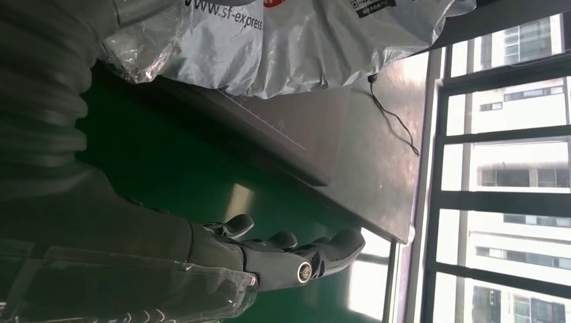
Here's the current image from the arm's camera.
I'm trying to figure out if the point at (411, 277) or the belt @ (269, 128) is closer to the camera. Which?
The belt @ (269, 128).

At what distance from the camera does the point at (301, 110) appear? (Unit: centimetres)
29.3 cm.

Q: distance between the point at (301, 110) and the belt @ (269, 128)? (Unit: centimetres)
5.1 cm.

Taking depth into account, what's the distance between the point at (282, 125) and the point at (351, 225)? (Unit: centimetres)
26.3 cm.

Using depth, how far is the point at (294, 103) from the point at (411, 277)? (Unit: centimetres)
185.9 cm.

